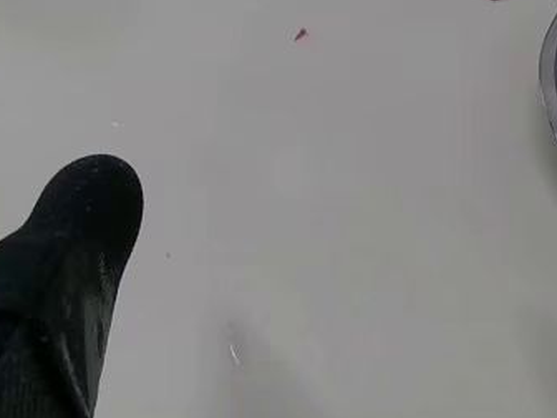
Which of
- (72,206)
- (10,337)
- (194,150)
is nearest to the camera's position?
(10,337)

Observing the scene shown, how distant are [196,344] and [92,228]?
0.317ft

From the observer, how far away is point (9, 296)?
68mm

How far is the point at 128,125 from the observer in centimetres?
21.8

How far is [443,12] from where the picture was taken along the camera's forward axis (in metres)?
0.24

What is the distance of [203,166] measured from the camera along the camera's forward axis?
207 millimetres

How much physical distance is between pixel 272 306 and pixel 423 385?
4.4cm

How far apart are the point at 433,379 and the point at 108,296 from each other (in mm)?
101

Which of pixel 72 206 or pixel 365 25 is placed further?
pixel 365 25

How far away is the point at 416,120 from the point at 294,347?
8.5 centimetres

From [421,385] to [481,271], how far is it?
3.6 centimetres

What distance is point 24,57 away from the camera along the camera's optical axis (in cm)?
24.3

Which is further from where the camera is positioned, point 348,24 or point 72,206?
point 348,24

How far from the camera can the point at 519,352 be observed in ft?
0.54

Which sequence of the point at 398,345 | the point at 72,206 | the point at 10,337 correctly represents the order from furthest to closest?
1. the point at 398,345
2. the point at 72,206
3. the point at 10,337

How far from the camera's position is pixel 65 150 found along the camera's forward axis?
8.46 inches

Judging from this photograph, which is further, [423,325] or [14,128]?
[14,128]

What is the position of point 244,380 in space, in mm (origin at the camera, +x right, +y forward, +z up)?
(-8, 168, -43)

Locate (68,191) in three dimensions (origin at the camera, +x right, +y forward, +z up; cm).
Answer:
(-2.8, 8.8, 0.2)

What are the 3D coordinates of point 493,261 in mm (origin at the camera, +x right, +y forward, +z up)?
(59, 180, -14)

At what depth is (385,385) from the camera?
6.46 inches

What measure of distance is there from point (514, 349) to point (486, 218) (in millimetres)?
39

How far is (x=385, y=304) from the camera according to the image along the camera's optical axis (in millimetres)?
176
